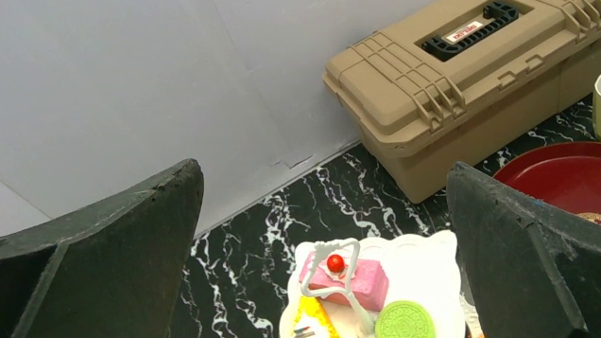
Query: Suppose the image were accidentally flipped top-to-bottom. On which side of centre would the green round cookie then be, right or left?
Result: right
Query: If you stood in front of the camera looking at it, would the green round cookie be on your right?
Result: no
